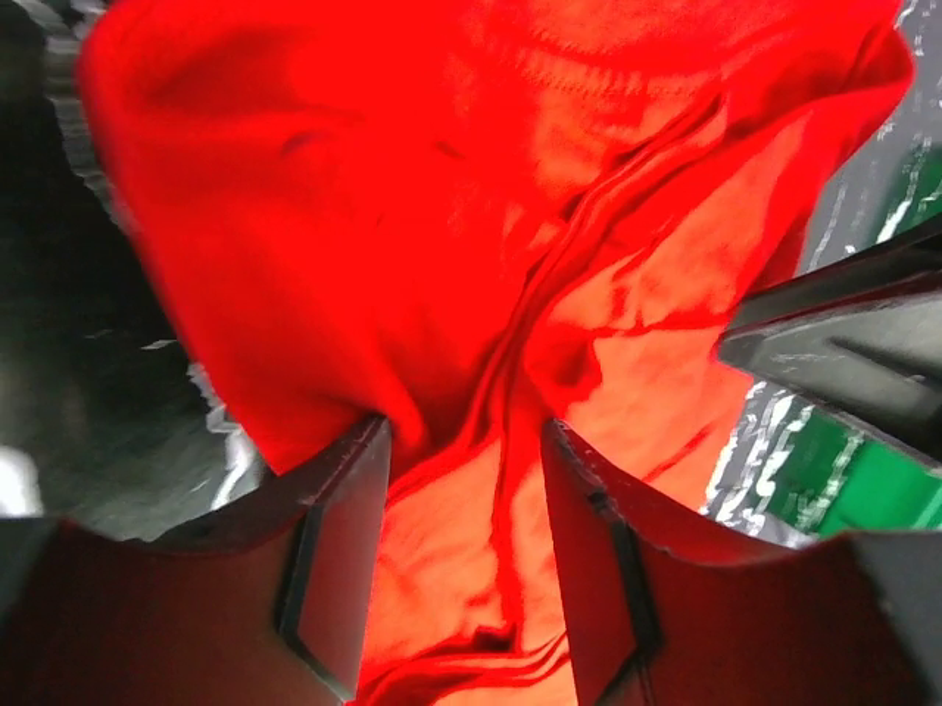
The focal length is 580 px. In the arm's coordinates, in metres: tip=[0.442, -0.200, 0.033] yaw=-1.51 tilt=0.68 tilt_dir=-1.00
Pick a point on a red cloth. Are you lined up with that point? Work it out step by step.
Red cloth: at (468, 219)
Spot straight below the gripper: (443, 412)
Gap right in the picture ≈ 0.009 m
Gap up in the picture ≈ 0.052 m
Picture right, in the arm's axes = (cos(yaw), sin(yaw)) = (cos(-1.51), sin(-1.51)) = (0.061, -0.998)
Picture up, in the arm's axes = (-sin(yaw), cos(yaw)) = (0.998, 0.061)
Move = gap right · picture right + gap up · picture up = 0.009 · (0.061, -0.998) + 0.052 · (0.998, 0.061) = (0.052, -0.006) m
Target = tip + move = (0.442, -0.200) + (0.052, -0.006) = (0.494, -0.206) m
Distance to move = √(0.052² + (-0.006)²) = 0.052 m
Lined up (within 0.02 m)? 0.052 ≥ 0.02, so no
